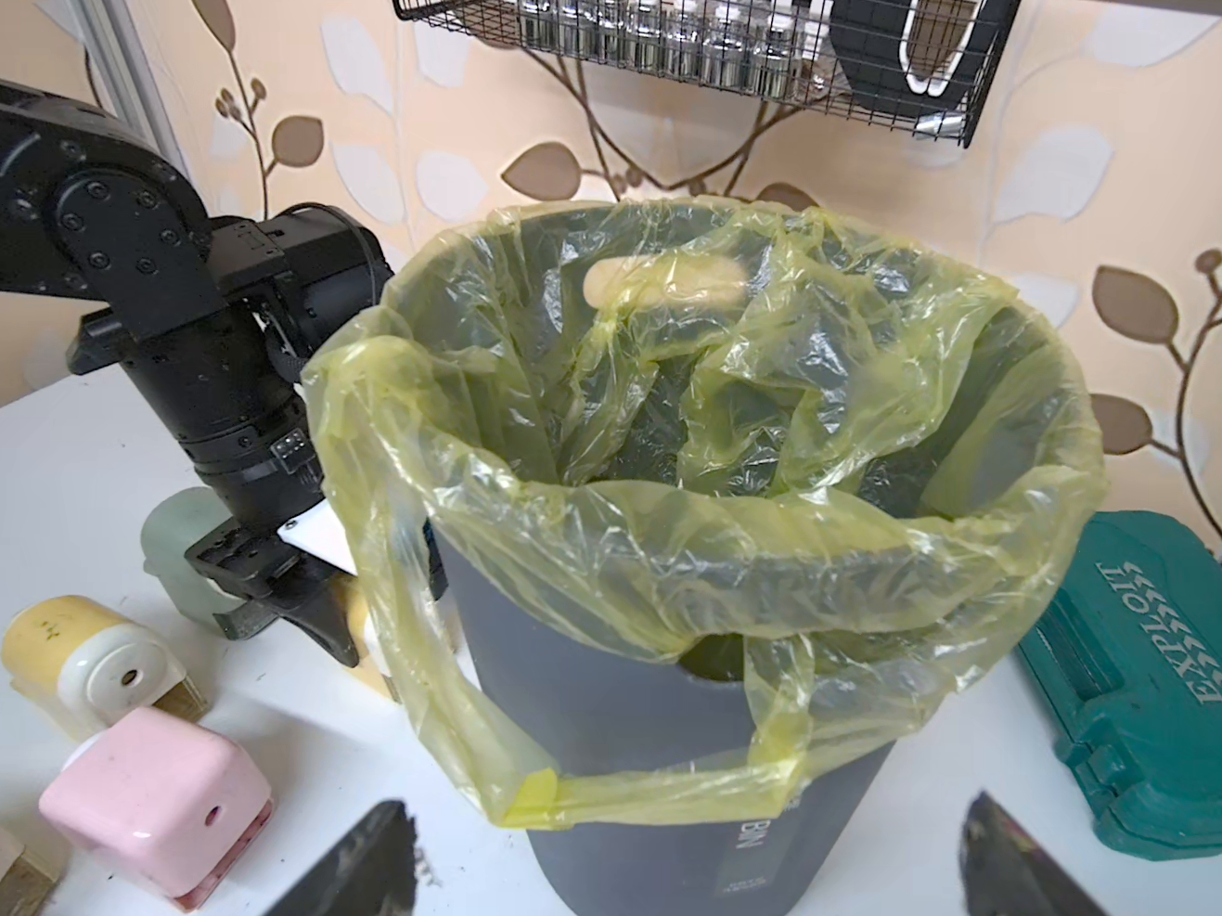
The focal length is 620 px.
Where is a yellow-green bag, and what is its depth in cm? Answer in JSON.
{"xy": [700, 522], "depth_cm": 12.8}
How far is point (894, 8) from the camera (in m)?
0.321
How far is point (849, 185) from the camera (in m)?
0.512
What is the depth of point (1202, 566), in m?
0.465
